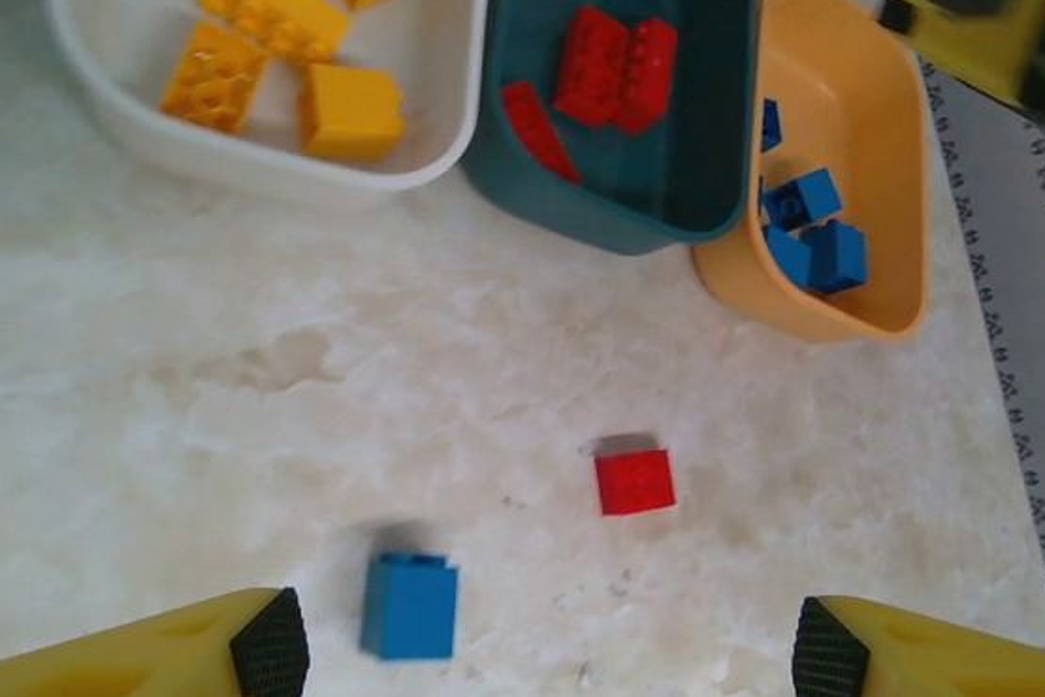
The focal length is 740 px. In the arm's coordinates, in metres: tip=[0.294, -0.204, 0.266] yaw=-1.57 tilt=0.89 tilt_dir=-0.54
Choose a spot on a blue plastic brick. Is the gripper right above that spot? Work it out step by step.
Blue plastic brick: pixel (409, 620)
Spot straight below the gripper: (216, 582)
Offset right in the picture ~ 0.072 m
Offset up in the picture ~ -0.014 m
Picture right, in the arm's axes = (cos(yaw), sin(yaw)) = (cos(-1.57), sin(-1.57)) = (0.001, -1.000)
Picture up, in the arm's axes = (-sin(yaw), cos(yaw)) = (1.000, 0.001)
Move = offset right * picture right + offset up * picture up = 0.072 * (0.001, -1.000) + (-0.014) * (1.000, 0.001) = (-0.014, -0.072) m
New position = tip + move = (0.294, -0.204) + (-0.014, -0.072) = (0.280, -0.276) m
Length of the move = sqrt((-0.014)**2 + (-0.072)**2) = 0.073 m
Lined up (within 0.02 m)? 0.073 >= 0.02, so no
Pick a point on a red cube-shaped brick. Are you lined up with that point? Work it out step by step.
Red cube-shaped brick: pixel (635, 479)
Spot straight below the gripper: (216, 582)
Offset right in the picture ~ 0.199 m
Offset up in the picture ~ 0.054 m
Picture right, in the arm's axes = (cos(yaw), sin(yaw)) = (cos(-1.57), sin(-1.57)) = (0.001, -1.000)
Picture up, in the arm's axes = (-sin(yaw), cos(yaw)) = (1.000, 0.001)
Move = offset right * picture right + offset up * picture up = 0.199 * (0.001, -1.000) + 0.054 * (1.000, 0.001) = (0.054, -0.199) m
New position = tip + move = (0.294, -0.204) + (0.054, -0.199) = (0.348, -0.403) m
Length of the move = sqrt(0.054**2 + (-0.199)**2) = 0.206 m
Lined up (within 0.02 m)? 0.206 >= 0.02, so no
